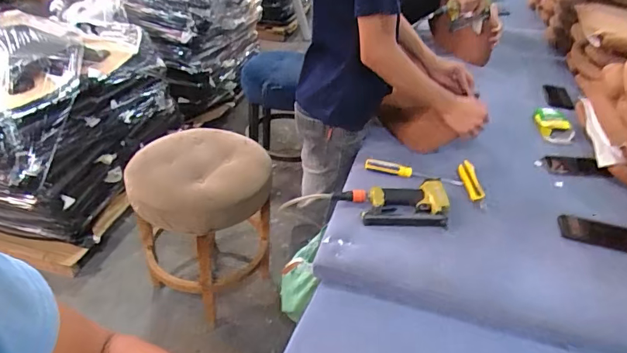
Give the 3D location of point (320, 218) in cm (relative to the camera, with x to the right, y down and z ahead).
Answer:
(2.0, 12.8, 135.5)

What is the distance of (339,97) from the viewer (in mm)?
1204

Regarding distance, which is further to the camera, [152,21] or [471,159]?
[152,21]

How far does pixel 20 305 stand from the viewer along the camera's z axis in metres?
0.283

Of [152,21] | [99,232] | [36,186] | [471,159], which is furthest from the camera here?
[152,21]

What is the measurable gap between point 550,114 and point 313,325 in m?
1.035

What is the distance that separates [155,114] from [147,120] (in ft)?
0.207

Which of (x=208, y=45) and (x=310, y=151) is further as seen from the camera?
(x=208, y=45)

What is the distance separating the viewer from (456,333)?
2.598ft

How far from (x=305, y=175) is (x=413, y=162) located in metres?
0.312

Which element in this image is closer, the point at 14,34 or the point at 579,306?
the point at 579,306

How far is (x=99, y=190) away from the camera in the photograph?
1950mm

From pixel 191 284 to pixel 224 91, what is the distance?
1.649 metres

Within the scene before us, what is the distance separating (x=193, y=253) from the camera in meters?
1.880

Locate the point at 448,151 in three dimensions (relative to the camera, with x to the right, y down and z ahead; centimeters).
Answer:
(35.1, -6.4, 115.9)

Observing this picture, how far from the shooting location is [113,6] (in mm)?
2540

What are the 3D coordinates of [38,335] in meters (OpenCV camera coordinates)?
(-0.177, 0.103, 0.288)

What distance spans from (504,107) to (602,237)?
0.528 m

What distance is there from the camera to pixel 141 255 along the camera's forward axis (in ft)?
6.676

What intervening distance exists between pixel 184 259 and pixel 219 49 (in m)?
1.360

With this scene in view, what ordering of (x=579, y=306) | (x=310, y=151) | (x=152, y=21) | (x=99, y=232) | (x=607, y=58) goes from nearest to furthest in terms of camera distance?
(x=579, y=306) < (x=310, y=151) < (x=607, y=58) < (x=99, y=232) < (x=152, y=21)

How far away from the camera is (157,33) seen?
8.567 ft

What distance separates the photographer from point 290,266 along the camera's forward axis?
1179 millimetres
